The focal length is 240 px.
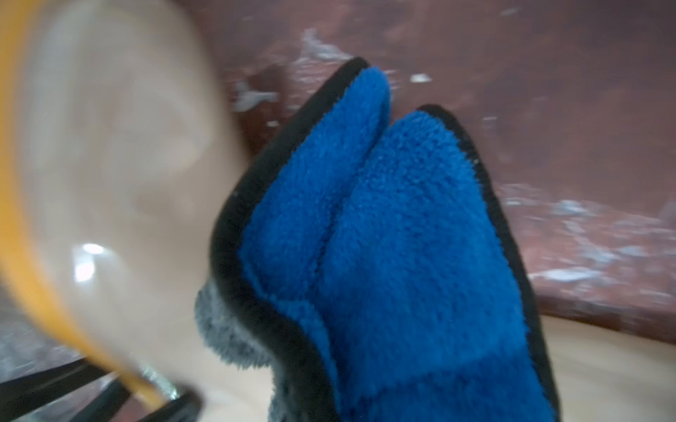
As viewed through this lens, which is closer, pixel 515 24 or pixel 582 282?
pixel 515 24

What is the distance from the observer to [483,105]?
104mm

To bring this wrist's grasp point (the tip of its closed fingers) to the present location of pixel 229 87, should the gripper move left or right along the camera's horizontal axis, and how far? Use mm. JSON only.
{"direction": "left", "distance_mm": 56}

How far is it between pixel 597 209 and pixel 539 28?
77 millimetres

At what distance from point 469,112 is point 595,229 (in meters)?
0.08

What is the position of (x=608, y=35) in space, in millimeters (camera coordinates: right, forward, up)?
(104, 89, 61)

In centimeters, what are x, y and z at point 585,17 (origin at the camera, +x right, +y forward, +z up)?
(9.6, 8.9, 6.7)

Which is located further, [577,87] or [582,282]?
[582,282]

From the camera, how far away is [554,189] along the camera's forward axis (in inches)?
4.22

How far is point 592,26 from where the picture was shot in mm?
89

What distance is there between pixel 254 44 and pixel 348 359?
13.3 cm

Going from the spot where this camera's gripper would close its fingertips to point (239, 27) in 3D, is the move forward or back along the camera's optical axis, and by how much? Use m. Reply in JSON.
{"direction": "forward", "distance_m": 0.022}

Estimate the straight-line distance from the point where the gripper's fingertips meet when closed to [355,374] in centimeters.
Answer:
4.4

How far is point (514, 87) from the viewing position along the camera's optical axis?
100mm

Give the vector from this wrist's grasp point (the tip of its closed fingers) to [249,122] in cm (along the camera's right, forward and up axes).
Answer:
(-4.6, 3.4, 9.4)

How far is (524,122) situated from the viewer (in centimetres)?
10.3

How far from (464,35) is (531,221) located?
8.5 cm

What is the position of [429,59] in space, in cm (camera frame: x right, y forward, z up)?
(4.2, 10.4, 6.1)

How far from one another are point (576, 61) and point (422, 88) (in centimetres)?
5.7

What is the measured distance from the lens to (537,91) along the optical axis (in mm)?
99

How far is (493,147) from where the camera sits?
0.11 m

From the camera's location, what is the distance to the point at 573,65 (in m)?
0.09

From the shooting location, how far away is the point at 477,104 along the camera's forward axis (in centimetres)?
10.5

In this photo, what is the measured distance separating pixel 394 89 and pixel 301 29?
0.168ft
